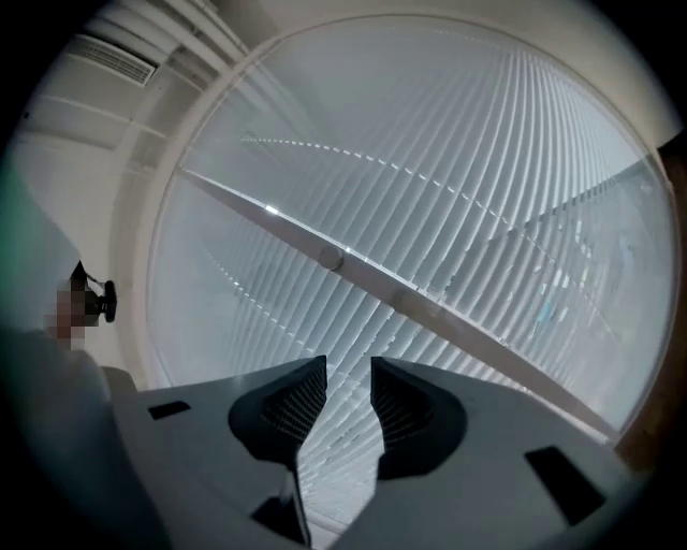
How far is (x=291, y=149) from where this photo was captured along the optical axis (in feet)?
0.832

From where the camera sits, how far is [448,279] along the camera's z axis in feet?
0.594

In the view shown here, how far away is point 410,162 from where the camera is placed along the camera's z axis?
0.192 metres

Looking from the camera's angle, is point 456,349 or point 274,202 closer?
point 456,349

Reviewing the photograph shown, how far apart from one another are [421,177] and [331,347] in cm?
27.3

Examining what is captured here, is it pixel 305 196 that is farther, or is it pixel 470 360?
pixel 305 196

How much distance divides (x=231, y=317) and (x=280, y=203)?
256 mm

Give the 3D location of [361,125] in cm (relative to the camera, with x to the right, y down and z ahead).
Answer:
(2.7, -24.5, 21.2)

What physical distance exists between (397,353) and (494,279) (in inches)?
6.23

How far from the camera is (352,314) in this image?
0.220 m

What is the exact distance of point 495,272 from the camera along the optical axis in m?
0.161

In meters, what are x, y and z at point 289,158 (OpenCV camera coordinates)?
(-0.103, -0.213, 0.254)

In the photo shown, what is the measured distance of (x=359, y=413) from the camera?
216 millimetres

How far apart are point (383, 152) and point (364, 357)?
300 millimetres

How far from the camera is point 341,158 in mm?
226

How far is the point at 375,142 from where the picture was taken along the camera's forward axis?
20.7 cm

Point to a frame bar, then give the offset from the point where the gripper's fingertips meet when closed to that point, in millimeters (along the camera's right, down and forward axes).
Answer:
(407, 297), offset (86, -23, 90)
